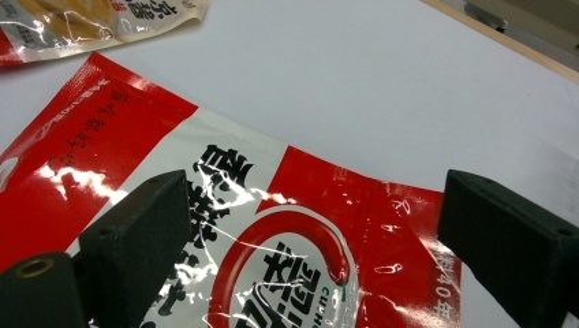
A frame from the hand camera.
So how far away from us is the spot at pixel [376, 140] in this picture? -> The depth of the spot at pixel [376, 140] is 19.8cm.
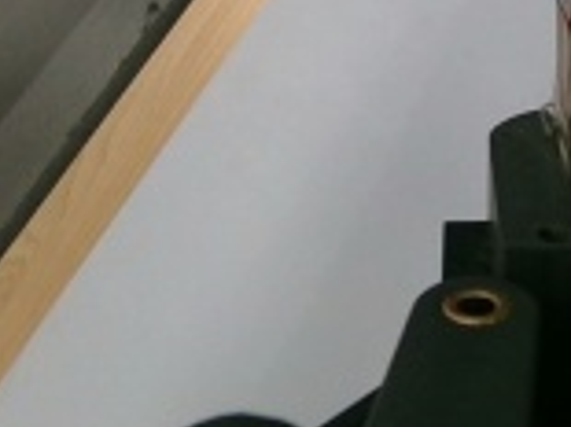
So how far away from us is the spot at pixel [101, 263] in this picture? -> The depth of the spot at pixel [101, 263] is 47.1cm.
